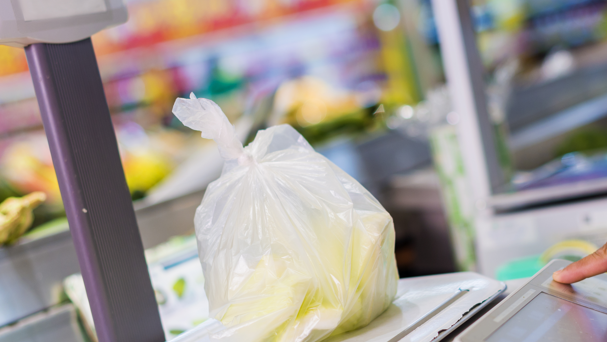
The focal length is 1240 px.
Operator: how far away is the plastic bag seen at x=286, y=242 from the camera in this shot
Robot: 88.3 centimeters
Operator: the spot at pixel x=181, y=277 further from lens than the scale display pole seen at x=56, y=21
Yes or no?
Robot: yes
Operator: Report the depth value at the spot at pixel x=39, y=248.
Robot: 122.0 centimeters
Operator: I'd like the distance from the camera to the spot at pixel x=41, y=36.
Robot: 94.8 centimeters
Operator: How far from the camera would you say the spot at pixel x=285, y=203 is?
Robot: 89.1 centimeters
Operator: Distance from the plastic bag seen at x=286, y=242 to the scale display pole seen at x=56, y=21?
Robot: 26.4 centimeters
